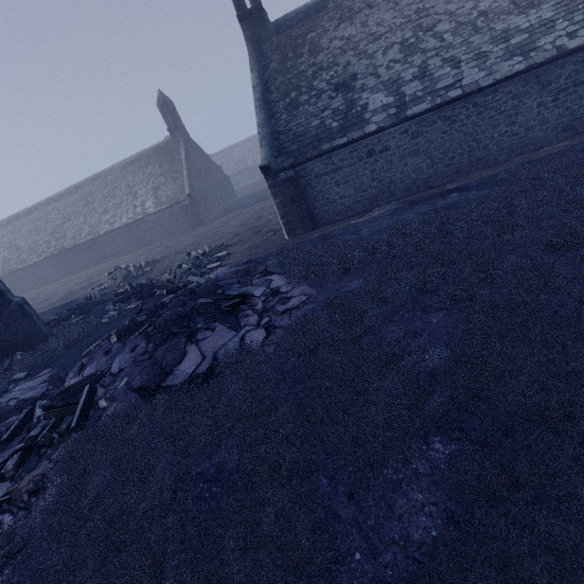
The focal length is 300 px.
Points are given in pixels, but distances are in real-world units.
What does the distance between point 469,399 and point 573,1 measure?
1517 cm

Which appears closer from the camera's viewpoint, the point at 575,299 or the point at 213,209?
the point at 575,299

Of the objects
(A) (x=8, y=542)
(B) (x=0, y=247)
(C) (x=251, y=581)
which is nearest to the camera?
(C) (x=251, y=581)

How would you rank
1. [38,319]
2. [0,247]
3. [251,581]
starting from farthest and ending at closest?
[0,247] → [38,319] → [251,581]

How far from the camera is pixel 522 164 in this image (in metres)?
11.0

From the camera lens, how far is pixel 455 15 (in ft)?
39.5

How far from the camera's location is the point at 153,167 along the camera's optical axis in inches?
1291

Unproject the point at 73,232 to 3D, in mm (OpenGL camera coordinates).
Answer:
(-24734, 6690, -34034)

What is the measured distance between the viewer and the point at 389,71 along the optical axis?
12286mm

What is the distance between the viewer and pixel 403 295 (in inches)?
237

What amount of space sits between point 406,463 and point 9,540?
5686 mm

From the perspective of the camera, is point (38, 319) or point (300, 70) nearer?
point (38, 319)

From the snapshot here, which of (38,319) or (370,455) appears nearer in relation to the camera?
(370,455)

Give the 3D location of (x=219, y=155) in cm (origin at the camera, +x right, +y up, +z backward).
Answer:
(-1844, 3423, -7664)

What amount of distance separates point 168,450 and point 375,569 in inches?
125

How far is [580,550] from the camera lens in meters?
2.12

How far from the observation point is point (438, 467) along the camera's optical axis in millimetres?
3289

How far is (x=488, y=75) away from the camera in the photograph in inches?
426

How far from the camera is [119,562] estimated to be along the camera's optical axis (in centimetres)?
320

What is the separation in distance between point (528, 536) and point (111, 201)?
39861mm

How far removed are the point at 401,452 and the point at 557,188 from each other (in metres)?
8.35

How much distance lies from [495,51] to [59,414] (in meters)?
17.2

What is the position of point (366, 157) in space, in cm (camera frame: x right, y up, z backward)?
(299, 539, -1230)
